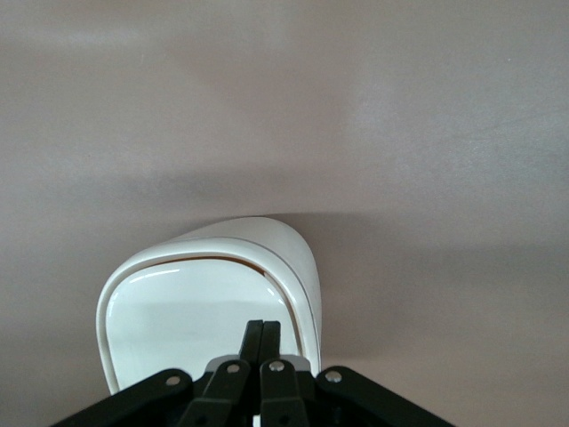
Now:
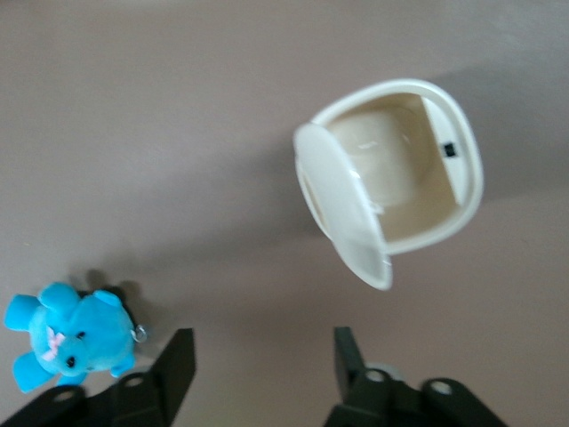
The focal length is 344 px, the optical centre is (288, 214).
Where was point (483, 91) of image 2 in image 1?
[367, 243]
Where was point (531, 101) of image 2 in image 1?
[413, 267]
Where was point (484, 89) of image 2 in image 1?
[369, 241]
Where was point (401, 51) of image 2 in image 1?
[290, 178]
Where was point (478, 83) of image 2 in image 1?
[364, 234]
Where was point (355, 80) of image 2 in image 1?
[235, 195]
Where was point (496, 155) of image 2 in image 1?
[372, 314]
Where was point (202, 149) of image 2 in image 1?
[47, 223]
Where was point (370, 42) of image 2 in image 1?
[259, 159]
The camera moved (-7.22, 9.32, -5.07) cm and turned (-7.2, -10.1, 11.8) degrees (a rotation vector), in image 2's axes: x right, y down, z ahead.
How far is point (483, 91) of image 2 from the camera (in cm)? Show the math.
Match in image 1: (367, 243)
Lens distortion: small
With the camera's turn undone = (367, 243) rotated by (7.2, 10.1, -11.8) degrees = (434, 176)
Disparity in y = 176 - 91 = 85 px
Pixels from centre = 176 - 214 = -38 px
Depth = (focal length · move down - pixels from centre · move ahead) / disparity = (344 · 9.32 - (-38) · (-5.07)) / 85 = (3206.08 - 192.66) / 85 = 3013.42 / 85 = 35.5 cm
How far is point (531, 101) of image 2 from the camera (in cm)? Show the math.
Match in image 1: (413, 267)
Lens distortion: small
With the camera's turn undone = (413, 267) rotated by (7.2, 10.1, -11.8) degrees = (490, 191)
Disparity in y = 191 - 101 = 90 px
Pixels from centre = 191 - 214 = -23 px
Depth = (focal length · move down - pixels from centre · move ahead) / disparity = (344 · 9.32 - (-23) · (-5.07)) / 90 = (3206.08 - 116.61) / 90 = 3089.47 / 90 = 34.3 cm
